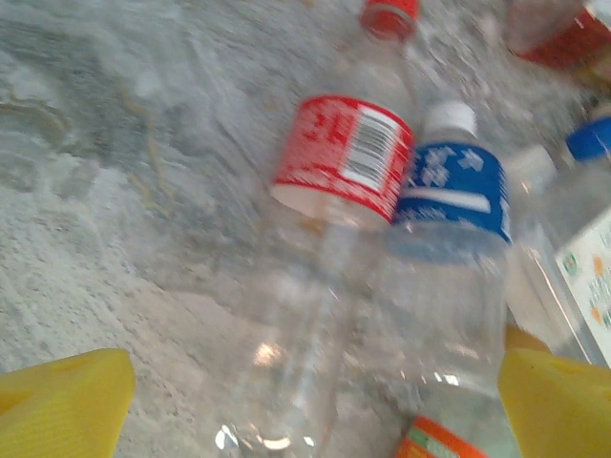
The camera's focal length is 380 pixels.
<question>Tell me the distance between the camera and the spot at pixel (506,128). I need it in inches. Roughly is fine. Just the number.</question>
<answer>10</answer>
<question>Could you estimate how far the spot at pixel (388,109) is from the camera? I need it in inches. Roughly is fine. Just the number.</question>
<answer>7</answer>
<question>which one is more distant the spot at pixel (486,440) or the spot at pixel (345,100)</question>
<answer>spot at pixel (486,440)</answer>
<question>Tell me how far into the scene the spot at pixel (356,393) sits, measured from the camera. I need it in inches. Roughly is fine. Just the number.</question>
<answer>9</answer>
